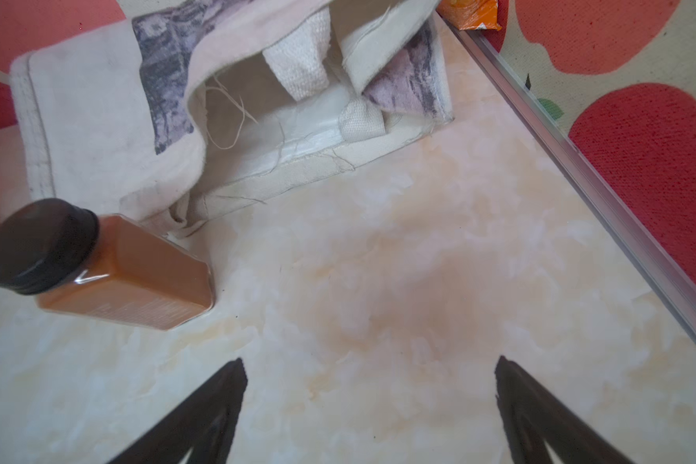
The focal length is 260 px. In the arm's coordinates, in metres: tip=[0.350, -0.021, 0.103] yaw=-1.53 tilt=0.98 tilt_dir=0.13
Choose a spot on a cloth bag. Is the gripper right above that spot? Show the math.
Cloth bag: at (205, 105)
Where the gripper would land: (387, 382)
Error right in the image ≈ -0.102 m
Error up in the image ≈ 0.139 m
Image right, in the arm's axes = (cos(yaw), sin(yaw)) = (cos(-1.53), sin(-1.53)) = (0.041, -0.999)
Image up, in the arm's axes = (-sin(yaw), cos(yaw)) = (0.999, 0.041)
Move = error right * image right + error up * image up = -0.102 * (0.041, -0.999) + 0.139 * (0.999, 0.041) = (0.135, 0.108) m
Target = tip + move = (0.350, -0.021) + (0.135, 0.108) = (0.485, 0.087) m
Distance to move = sqrt(0.135^2 + 0.108^2) = 0.173 m
Lined up (within 0.02 m)? 0.173 >= 0.02, so no
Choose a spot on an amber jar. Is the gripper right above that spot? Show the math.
Amber jar: at (95, 267)
Where the gripper would land: (387, 382)
Error right in the image ≈ -0.144 m
Error up in the image ≈ 0.046 m
Image right, in the arm's axes = (cos(yaw), sin(yaw)) = (cos(-1.53), sin(-1.53)) = (0.041, -0.999)
Image up, in the arm's axes = (-sin(yaw), cos(yaw)) = (0.999, 0.041)
Move = error right * image right + error up * image up = -0.144 * (0.041, -0.999) + 0.046 * (0.999, 0.041) = (0.040, 0.146) m
Target = tip + move = (0.350, -0.021) + (0.040, 0.146) = (0.390, 0.125) m
Distance to move = sqrt(0.040^2 + 0.146^2) = 0.151 m
Lined up (within 0.02 m)? 0.151 >= 0.02, so no
